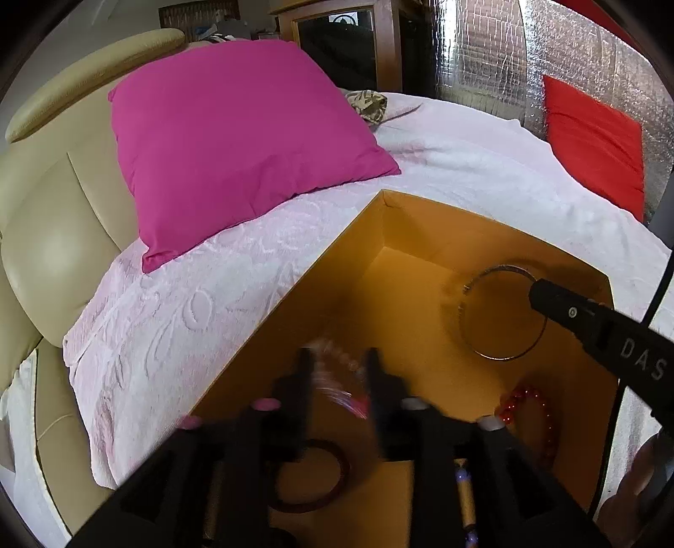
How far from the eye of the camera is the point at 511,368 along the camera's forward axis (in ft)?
0.466

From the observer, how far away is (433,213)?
0.589ft

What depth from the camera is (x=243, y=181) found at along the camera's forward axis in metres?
0.262

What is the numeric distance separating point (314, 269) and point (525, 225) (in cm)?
27.7

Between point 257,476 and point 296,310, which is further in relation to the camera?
point 296,310

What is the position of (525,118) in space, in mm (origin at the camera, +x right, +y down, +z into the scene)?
(634, -572, 548)

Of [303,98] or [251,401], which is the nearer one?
[251,401]

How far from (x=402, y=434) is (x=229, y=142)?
31.2cm

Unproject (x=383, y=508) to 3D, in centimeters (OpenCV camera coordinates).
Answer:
(2.6, 12.1, 10.3)

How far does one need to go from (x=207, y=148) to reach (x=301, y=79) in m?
0.190

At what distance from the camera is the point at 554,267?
0.138 meters

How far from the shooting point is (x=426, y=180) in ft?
1.121

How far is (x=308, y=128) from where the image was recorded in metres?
0.287

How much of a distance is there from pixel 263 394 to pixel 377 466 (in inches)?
3.18

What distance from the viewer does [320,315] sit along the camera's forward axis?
173 mm

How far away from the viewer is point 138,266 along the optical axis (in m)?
0.276

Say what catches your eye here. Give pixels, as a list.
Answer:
- silver bangle (501, 312)
- dark ring bangle (310, 474)

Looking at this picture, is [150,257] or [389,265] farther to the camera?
[150,257]
